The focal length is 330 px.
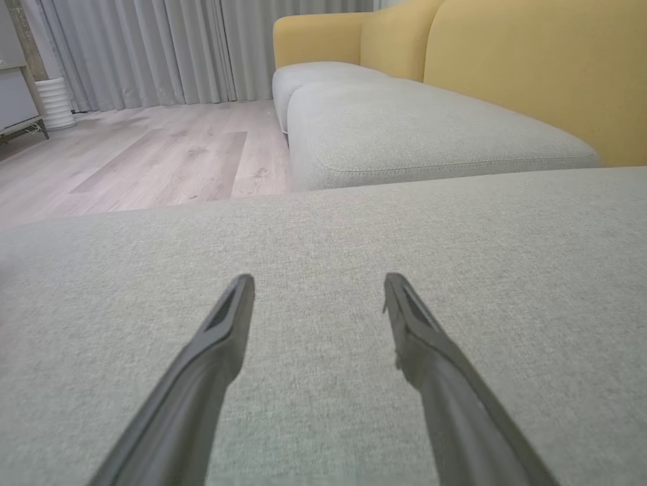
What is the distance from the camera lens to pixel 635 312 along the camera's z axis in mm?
183

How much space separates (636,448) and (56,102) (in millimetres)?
3452

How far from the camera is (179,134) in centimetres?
225.7

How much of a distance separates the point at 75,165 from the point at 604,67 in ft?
7.198

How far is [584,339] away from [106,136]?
2817 mm

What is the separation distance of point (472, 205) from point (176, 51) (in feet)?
12.031

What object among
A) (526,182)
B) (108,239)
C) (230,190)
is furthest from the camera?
(230,190)

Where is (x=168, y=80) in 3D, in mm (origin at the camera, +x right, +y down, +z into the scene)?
(-1517, -1593, 3248)

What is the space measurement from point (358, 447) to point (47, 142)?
298.6cm

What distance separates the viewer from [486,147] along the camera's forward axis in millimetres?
590

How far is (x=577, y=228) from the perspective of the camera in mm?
262

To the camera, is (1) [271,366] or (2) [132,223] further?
(2) [132,223]

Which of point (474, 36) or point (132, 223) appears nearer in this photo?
point (132, 223)

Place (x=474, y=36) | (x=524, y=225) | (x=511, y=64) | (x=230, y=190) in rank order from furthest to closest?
1. (x=230, y=190)
2. (x=474, y=36)
3. (x=511, y=64)
4. (x=524, y=225)

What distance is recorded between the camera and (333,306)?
19.7 centimetres

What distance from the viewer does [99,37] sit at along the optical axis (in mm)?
2994

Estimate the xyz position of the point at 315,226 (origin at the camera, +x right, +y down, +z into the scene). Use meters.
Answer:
(-0.006, -0.014, 0.286)

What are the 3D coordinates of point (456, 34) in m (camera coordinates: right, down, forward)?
(0.481, -0.752, 1.212)

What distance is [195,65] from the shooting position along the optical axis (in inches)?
126.23

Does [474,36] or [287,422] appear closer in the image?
[287,422]

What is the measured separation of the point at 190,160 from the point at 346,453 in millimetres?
1811

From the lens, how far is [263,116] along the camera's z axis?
2.641 meters

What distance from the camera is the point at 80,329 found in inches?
7.63
